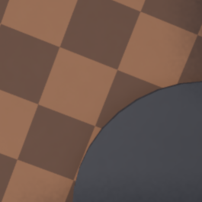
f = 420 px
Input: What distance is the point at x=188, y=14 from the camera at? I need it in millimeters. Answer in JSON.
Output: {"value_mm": 163}
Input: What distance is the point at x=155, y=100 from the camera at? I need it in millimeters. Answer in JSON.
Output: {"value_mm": 164}
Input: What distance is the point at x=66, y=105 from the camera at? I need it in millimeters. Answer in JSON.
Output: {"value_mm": 167}
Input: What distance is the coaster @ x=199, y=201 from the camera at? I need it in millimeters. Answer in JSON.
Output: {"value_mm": 169}
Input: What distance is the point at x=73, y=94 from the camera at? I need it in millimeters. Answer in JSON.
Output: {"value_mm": 167}
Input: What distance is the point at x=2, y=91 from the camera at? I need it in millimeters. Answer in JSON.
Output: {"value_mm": 166}
